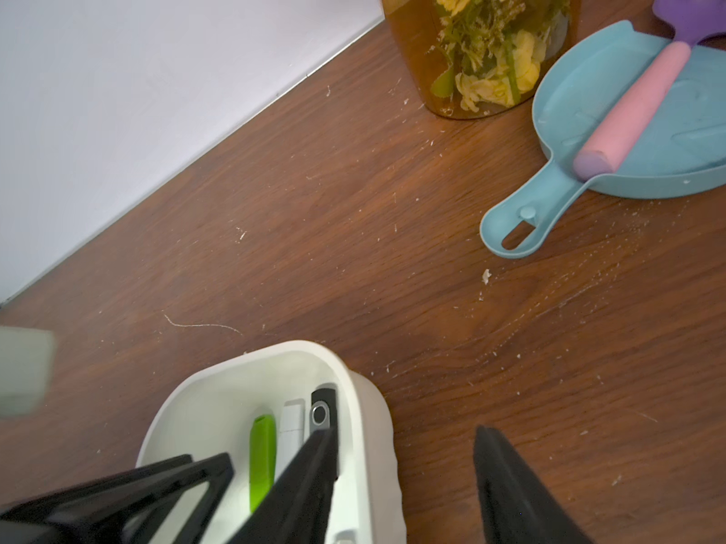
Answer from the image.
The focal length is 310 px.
Which is closer to the camera if you compare the spot at x=565, y=164 and the spot at x=146, y=204?
1) the spot at x=565, y=164
2) the spot at x=146, y=204
=> 1) the spot at x=565, y=164
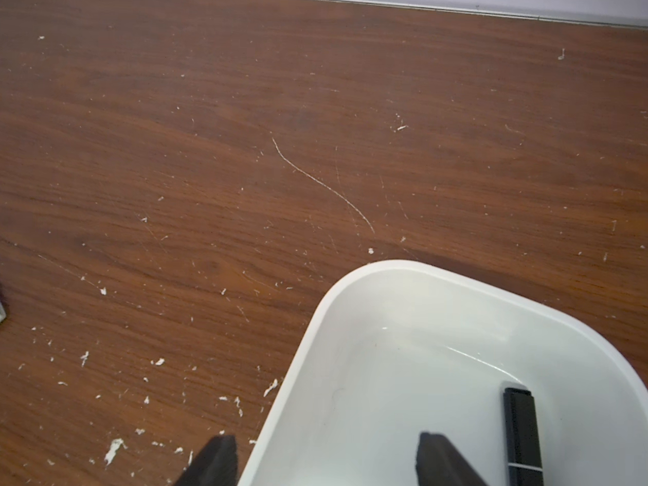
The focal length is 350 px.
Which is closer to the camera if you compare the spot at x=548, y=103 and the spot at x=117, y=243?
1) the spot at x=117, y=243
2) the spot at x=548, y=103
=> 1) the spot at x=117, y=243
